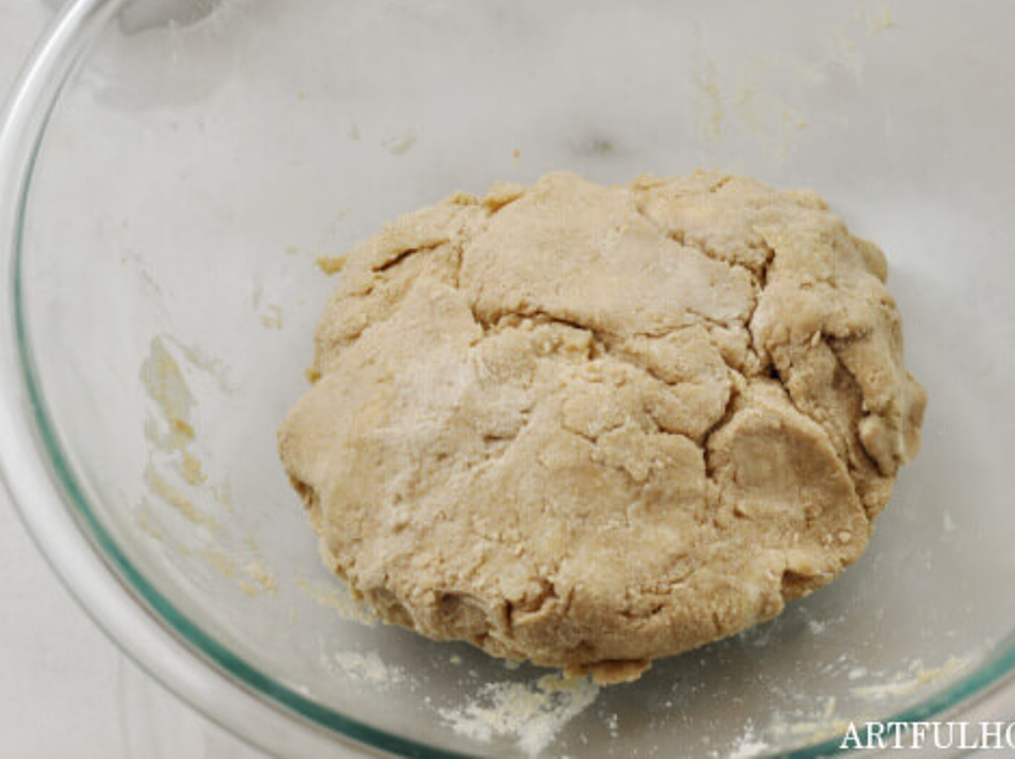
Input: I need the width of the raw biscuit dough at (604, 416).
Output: 0.16 meters
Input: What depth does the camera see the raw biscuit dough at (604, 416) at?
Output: 0.51 meters
